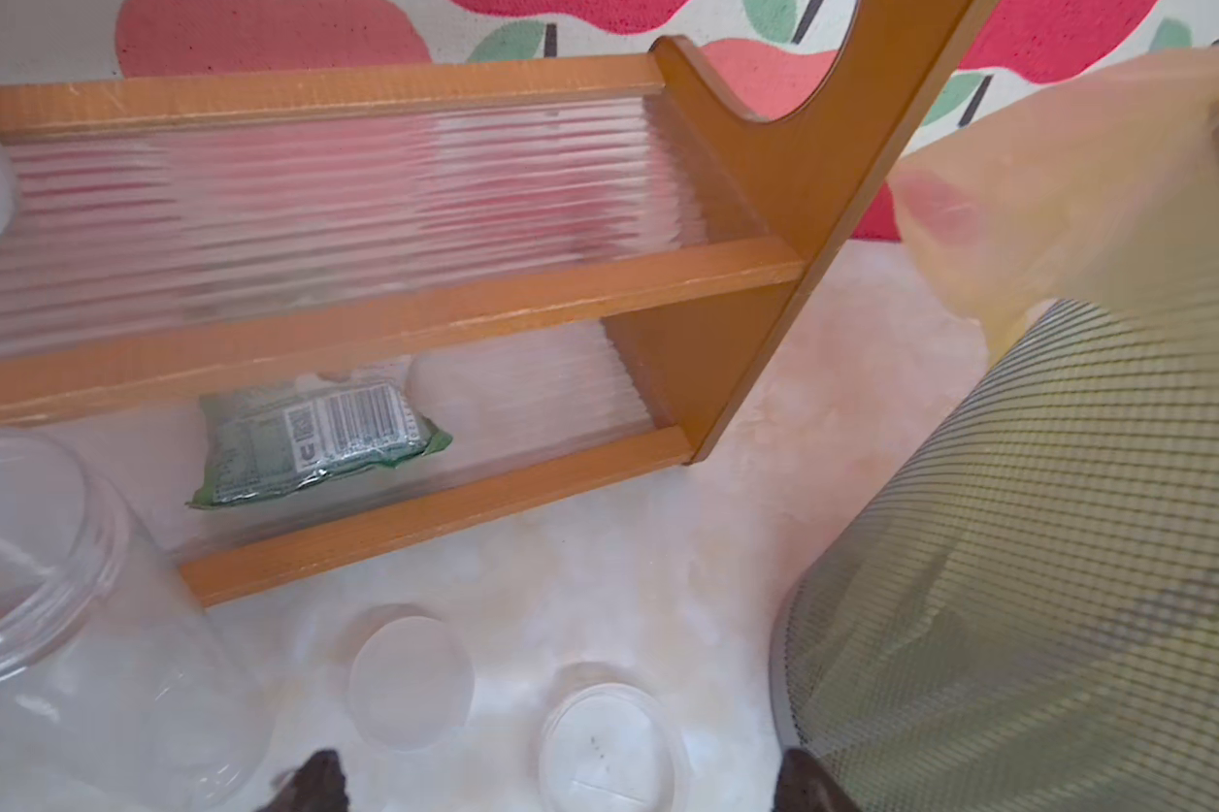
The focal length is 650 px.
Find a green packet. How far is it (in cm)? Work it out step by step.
Position in the image: (319, 446)
Edge pixels: (207, 453), (428, 419)
Span in pixels = sqrt((428 - 207)**2 + (453 - 419)**2) = 224 px
Physical span ~ 10.4 cm
Distance from the camera = focal length * physical span / span in pixels = 650 * 10.4 / 224 = 30.2 cm
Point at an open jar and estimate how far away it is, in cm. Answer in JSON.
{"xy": [26, 607], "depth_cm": 13.2}
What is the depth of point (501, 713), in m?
0.30
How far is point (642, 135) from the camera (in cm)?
30.3
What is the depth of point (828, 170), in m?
0.24
